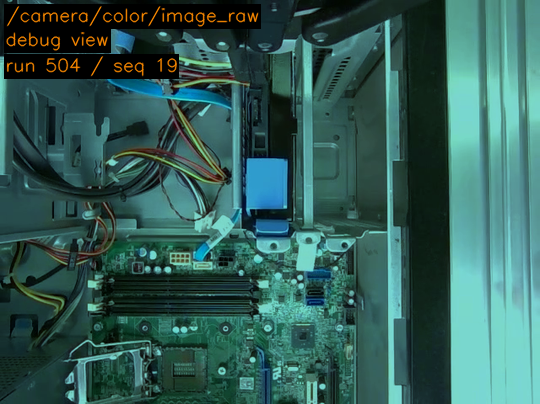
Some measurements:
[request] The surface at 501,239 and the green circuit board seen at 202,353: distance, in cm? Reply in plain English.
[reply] 26.1 centimetres
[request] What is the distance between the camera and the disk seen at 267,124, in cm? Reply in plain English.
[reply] Roughly 17.7 centimetres.
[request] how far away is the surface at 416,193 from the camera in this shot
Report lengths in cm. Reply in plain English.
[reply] 15.5 centimetres or so.
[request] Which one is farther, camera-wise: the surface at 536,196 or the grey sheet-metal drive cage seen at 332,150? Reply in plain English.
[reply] It's the grey sheet-metal drive cage seen at 332,150.
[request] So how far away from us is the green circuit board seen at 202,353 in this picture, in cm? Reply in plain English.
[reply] Around 30.7 centimetres.
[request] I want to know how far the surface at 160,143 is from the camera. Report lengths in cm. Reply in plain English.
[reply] Around 26.8 centimetres.
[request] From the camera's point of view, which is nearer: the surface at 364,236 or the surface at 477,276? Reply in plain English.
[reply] Closer: the surface at 477,276
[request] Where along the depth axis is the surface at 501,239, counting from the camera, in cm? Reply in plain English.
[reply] It's about 15.4 centimetres away.
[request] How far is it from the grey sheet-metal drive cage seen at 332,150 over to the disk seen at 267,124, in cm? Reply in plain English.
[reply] Close to 16.2 centimetres.
